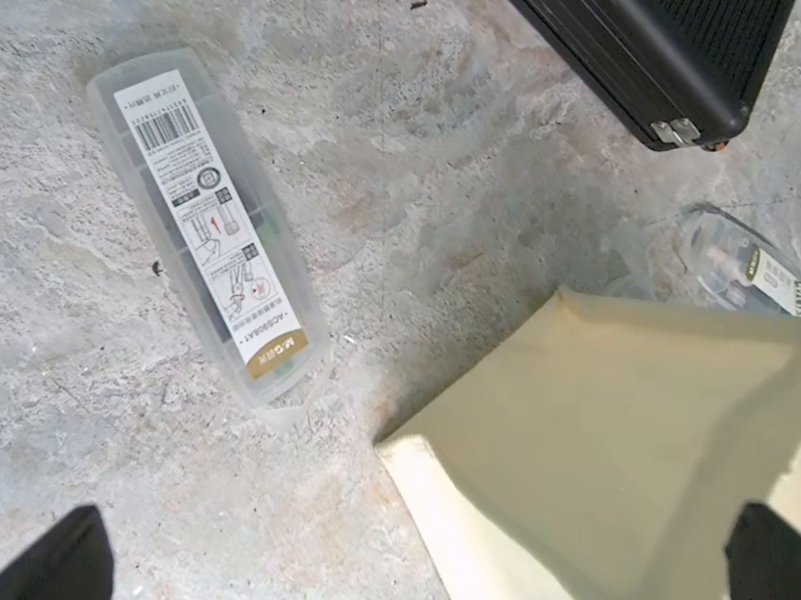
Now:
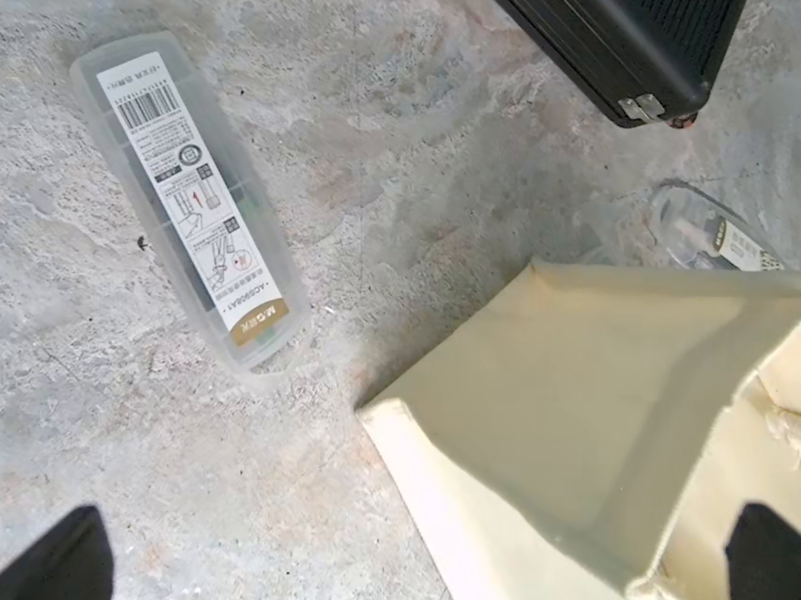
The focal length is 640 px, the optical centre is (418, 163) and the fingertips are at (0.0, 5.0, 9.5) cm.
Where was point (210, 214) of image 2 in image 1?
[228, 240]
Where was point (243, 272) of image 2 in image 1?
[261, 302]
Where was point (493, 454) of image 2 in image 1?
[521, 500]
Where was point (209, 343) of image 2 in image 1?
[224, 374]
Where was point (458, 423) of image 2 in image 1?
[482, 463]
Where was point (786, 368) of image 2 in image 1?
out of view
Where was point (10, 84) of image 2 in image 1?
[25, 102]
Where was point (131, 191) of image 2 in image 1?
[147, 214]
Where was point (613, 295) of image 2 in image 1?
[648, 332]
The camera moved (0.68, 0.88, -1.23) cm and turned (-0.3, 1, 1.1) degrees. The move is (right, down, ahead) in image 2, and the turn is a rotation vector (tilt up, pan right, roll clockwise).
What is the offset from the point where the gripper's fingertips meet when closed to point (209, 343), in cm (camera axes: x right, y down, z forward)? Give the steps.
In image 1: (224, 374)
Lens distortion: small
Corrected for the turn = (224, 374) rotated by (0.3, -1, -1.1) degrees = (216, 375)
Parallax in y = 375 - 343 = 32 px
Pixels from centre = 375 - 163 = 212 px
Depth = (focal length · move down - pixels from centre · move ahead) / parallax = (640 · 0.88 - 212 · (-1.23)) / 32 = (563.2 - (-260.76)) / 32 = 823.96 / 32 = 25.7 cm
Right of the camera ≈ -8.4 cm
Down from the camera ≈ 6.8 cm
Offset = (right, down, depth) - fingertips = (-8.4, 6.8, 25.7) - (0.0, 5.0, 9.5) = (-8.4, 1.8, 16.2) cm
Is that point where the fingertips would close? no
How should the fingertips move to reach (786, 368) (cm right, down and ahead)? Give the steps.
In image 1: out of view, so can't triangulate
Depth by eye ≈ 22.1 cm
Right of the camera ≈ 12.7 cm
Down from the camera ≈ 6.6 cm
Offset = (right, down, depth) - fingertips = (12.7, 6.6, 22.1) - (0.0, 5.0, 9.5) = (12.7, 1.6, 12.6) cm
Is that point where the fingertips would close? no
